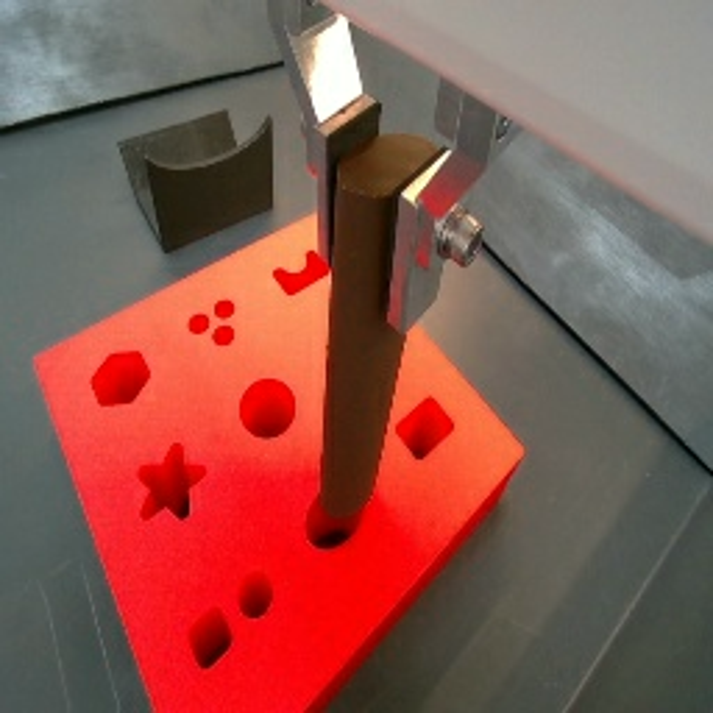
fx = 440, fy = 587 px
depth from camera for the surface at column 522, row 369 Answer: Around 38.4 centimetres
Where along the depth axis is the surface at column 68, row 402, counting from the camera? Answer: Around 26.4 centimetres
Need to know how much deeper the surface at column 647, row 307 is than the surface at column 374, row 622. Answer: Around 16.1 centimetres
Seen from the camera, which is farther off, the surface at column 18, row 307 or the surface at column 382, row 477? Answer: The surface at column 18, row 307
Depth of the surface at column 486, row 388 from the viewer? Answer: Around 36.9 centimetres
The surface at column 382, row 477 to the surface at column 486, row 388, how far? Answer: Around 14.9 centimetres
